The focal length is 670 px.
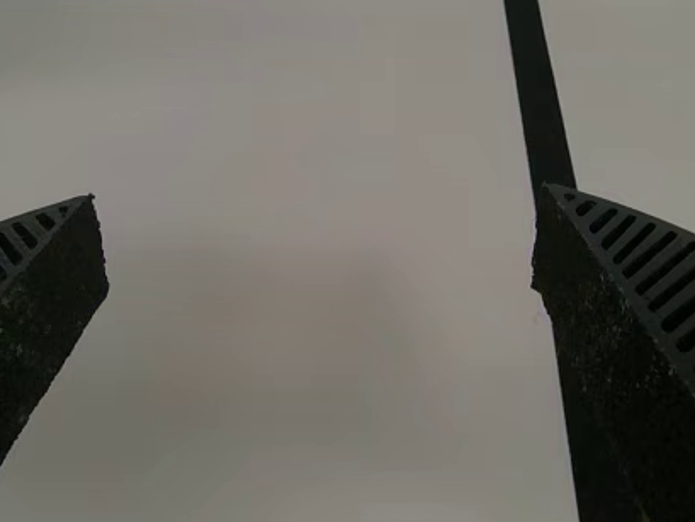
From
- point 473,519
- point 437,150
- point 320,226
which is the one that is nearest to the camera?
point 473,519

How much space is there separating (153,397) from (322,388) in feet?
0.245

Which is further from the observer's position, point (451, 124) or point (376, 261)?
point (451, 124)

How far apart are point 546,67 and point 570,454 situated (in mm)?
253

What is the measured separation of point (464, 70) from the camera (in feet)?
1.384

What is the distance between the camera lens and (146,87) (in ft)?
1.365

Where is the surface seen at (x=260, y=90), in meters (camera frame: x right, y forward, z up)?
(-0.054, 0.413, 0.106)

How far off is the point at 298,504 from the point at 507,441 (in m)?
0.091

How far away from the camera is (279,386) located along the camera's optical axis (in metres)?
0.303

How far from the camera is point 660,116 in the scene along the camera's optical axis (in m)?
0.397

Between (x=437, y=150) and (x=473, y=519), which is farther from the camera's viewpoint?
(x=437, y=150)

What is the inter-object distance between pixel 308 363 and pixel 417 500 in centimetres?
7.6

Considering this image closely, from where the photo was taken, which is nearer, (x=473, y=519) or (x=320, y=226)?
(x=473, y=519)

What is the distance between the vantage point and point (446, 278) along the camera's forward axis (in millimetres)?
334

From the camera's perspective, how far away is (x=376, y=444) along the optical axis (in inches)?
11.33

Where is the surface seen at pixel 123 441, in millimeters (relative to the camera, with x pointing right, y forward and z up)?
(-95, 291, -76)

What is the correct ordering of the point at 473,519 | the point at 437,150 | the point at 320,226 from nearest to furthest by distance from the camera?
the point at 473,519 → the point at 320,226 → the point at 437,150

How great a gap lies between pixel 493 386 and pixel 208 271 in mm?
149

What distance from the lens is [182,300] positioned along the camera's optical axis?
12.96 inches

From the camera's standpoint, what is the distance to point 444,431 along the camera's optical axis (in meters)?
0.290

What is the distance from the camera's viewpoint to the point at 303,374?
30.6cm

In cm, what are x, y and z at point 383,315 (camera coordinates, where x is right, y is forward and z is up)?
(1.7, 32.3, -2.6)

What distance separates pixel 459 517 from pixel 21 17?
0.431 metres
